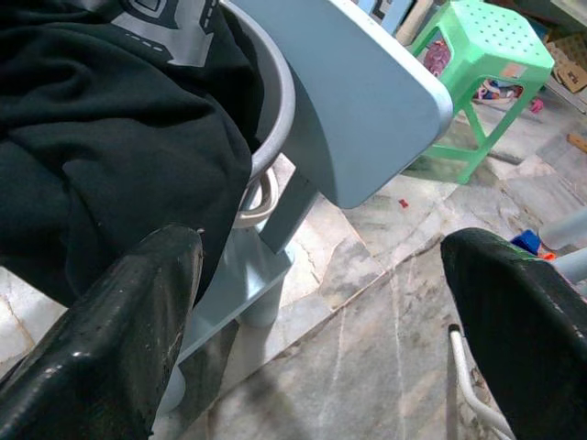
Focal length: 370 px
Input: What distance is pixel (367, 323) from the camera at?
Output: Its depth is about 907 mm.
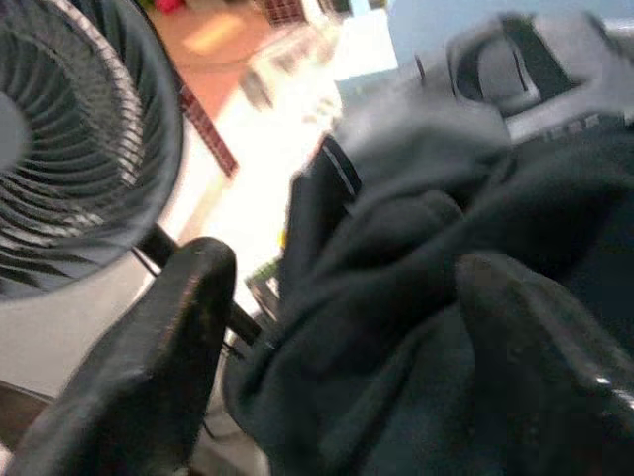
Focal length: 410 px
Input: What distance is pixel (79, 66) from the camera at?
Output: Its depth is about 285 mm.
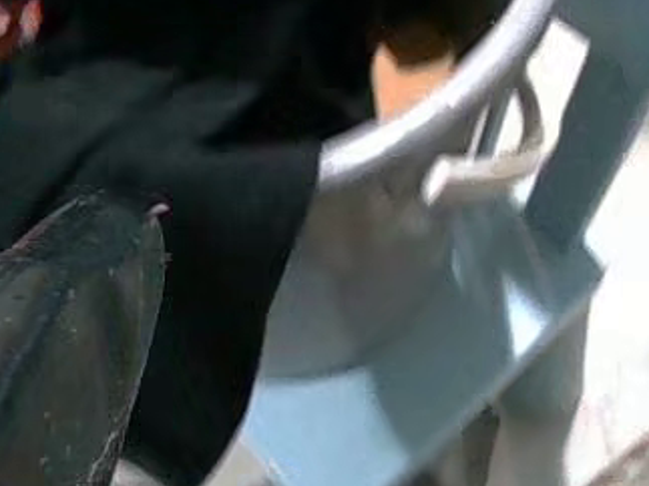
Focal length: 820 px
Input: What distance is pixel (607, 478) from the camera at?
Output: Its depth is about 799 mm.
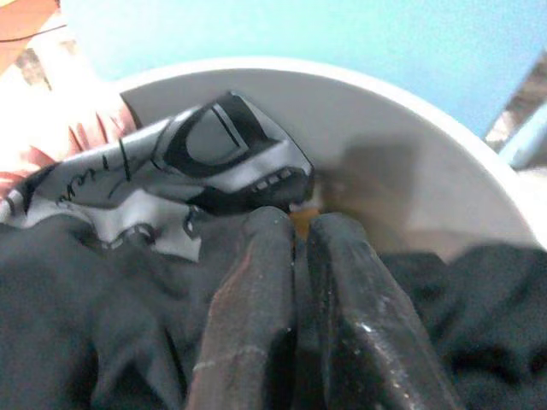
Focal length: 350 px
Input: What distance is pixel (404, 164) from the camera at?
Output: Its depth is about 241 mm.
